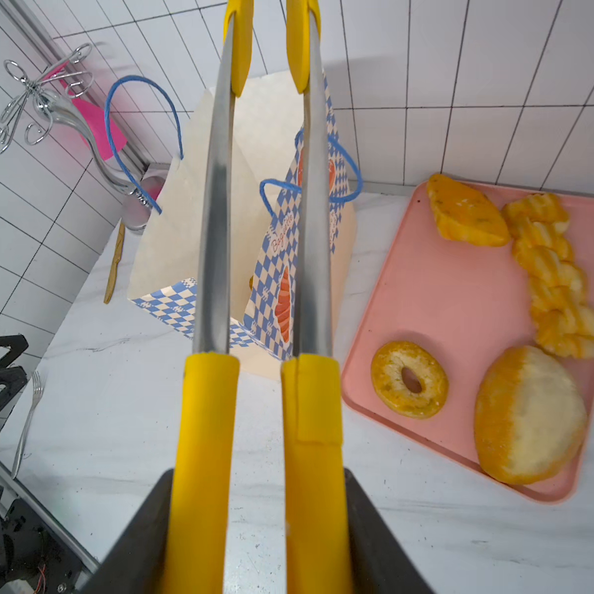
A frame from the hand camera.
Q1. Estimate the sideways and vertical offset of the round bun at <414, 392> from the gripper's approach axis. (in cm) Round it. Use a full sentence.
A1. The alignment correction needed for the round bun at <414, 392> in the end effector's frame is 21 cm right and 22 cm down.

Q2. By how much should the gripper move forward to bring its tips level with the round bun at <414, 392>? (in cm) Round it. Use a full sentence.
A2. Along the tool axis, the round bun at <414, 392> sits beyond the tool tip by 29 cm.

